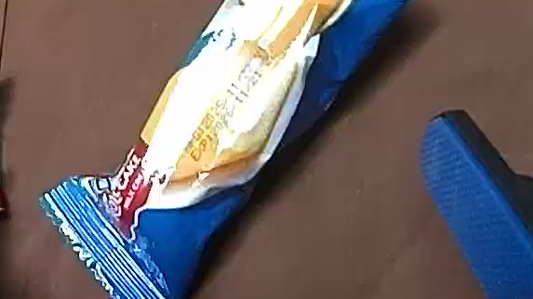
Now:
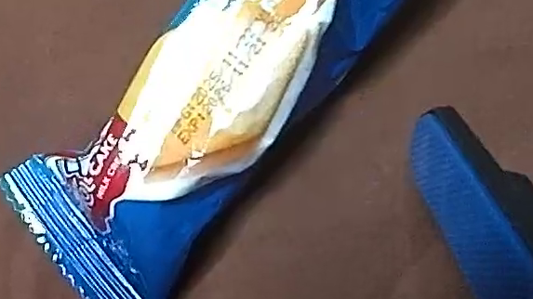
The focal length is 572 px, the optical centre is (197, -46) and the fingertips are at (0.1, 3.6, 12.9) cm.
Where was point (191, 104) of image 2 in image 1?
[201, 127]
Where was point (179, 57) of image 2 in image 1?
[191, 88]
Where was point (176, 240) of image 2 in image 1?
[191, 243]
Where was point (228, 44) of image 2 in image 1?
[231, 77]
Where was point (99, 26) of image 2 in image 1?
[125, 67]
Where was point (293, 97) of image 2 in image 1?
[285, 121]
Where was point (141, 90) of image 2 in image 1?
[160, 117]
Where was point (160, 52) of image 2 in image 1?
[175, 85]
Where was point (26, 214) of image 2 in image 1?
[64, 228]
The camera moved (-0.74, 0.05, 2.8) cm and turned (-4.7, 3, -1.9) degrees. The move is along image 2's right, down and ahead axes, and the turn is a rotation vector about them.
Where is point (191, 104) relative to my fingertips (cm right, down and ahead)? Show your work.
Same point in image 1: (201, 127)
Lens distortion: too large to triangulate
Estimated depth ~ 13.0 cm
Right of the camera = (x - centre x) * depth / focal length = (191 - 197) * 13.0 / 572 = -0.1 cm
Down from the camera = (y - centre y) * depth / focal length = (104 - (-46)) * 13.0 / 572 = 3.4 cm
From the fingertips = (right, down, depth) - fingertips = (-0.1, 3.4, 13.0) - (0.1, 3.6, 12.9) = (-0.2, -0.2, 0.1) cm
If I closed now, would that point be between the fingertips? yes
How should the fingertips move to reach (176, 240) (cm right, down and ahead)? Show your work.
Same point in image 1: (191, 243)
Lens distortion: too large to triangulate
Estimated depth ~ 12.7 cm
Right of the camera ~ -0.5 cm
Down from the camera ~ 7.0 cm
From the fingertips = (right, down, depth) - fingertips = (-0.5, 7.0, 12.7) - (0.1, 3.6, 12.9) = (-0.6, 3.4, -0.2) cm
If I closed now, would that point be between the fingertips? no
